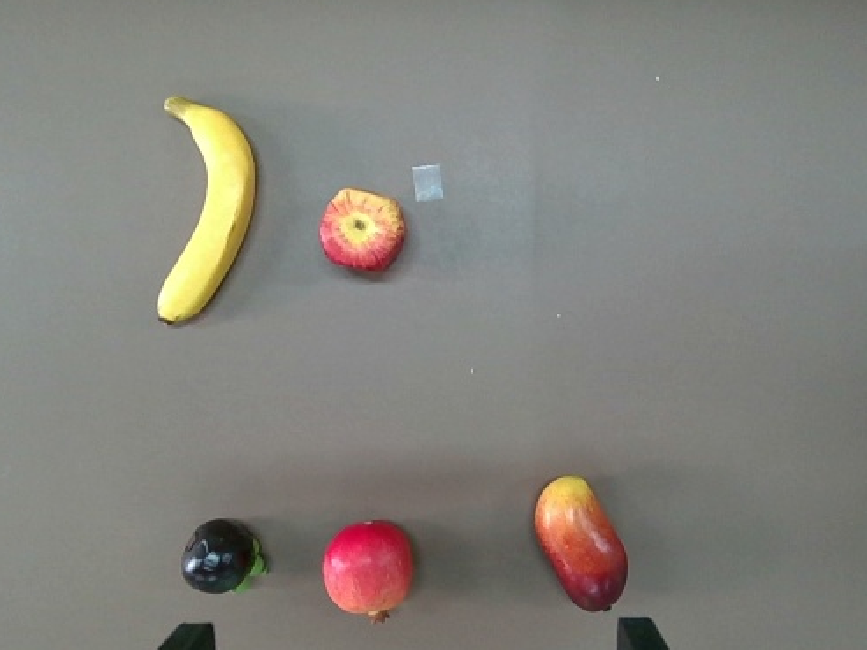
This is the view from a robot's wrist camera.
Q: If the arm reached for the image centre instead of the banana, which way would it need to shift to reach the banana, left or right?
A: Left
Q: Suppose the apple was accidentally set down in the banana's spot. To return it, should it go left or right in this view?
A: Right
